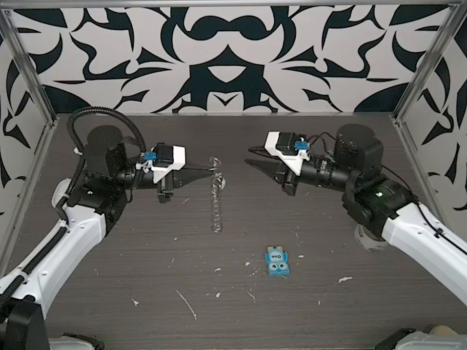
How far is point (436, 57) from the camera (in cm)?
107.6
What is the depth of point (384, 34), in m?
1.054
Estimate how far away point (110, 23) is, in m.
1.014
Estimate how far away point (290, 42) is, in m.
1.075
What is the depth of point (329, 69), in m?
1.143
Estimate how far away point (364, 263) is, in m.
0.921
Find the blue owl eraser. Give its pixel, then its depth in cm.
(278, 260), 89.9 cm
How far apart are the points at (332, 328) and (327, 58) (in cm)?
74.2
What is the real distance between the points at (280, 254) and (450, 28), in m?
0.768
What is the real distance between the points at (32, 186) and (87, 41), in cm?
45.2
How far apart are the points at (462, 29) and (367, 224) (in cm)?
75.7
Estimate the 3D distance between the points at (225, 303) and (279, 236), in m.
0.220
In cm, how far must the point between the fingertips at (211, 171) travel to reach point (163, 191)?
10.3
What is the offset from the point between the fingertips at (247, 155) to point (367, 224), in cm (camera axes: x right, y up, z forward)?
17.0, -10.5, -13.3
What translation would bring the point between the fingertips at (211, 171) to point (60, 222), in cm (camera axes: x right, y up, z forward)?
-22.4, -6.9, -14.2
